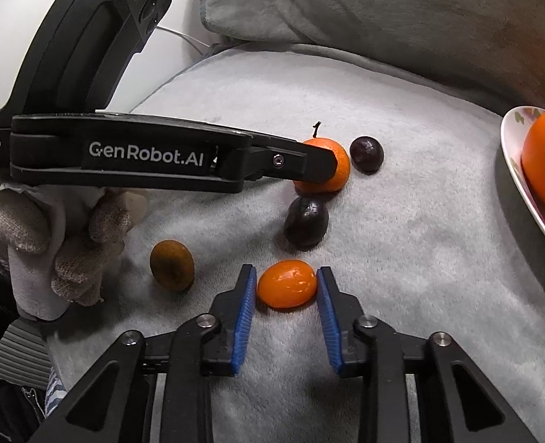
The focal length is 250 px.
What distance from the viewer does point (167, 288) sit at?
13.1 cm

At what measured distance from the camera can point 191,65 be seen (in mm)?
359

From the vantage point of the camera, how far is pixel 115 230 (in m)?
0.102

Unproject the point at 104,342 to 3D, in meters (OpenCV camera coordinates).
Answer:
(-0.115, 0.084, 0.129)

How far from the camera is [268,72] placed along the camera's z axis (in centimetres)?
26.9

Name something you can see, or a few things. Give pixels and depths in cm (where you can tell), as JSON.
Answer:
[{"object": "small orange kumquat", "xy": [287, 289], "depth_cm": 11.2}, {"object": "brownish fruit", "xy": [172, 265], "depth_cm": 12.8}, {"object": "mandarin", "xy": [340, 172]}]

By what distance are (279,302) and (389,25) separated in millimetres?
264

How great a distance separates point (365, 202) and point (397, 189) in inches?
0.89

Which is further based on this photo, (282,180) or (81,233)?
(282,180)

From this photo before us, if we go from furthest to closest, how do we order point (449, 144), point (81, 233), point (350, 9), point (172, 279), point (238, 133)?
point (350, 9)
point (449, 144)
point (172, 279)
point (81, 233)
point (238, 133)

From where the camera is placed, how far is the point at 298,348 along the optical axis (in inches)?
4.24

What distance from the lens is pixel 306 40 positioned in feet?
0.895

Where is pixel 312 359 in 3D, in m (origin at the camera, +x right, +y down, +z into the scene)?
(0.018, 0.064, 0.103)

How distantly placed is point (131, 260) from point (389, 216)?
0.174m

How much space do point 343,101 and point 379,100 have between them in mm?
34

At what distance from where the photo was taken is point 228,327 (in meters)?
0.080

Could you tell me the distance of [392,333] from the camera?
2.77 inches

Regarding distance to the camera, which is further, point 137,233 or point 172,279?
point 137,233
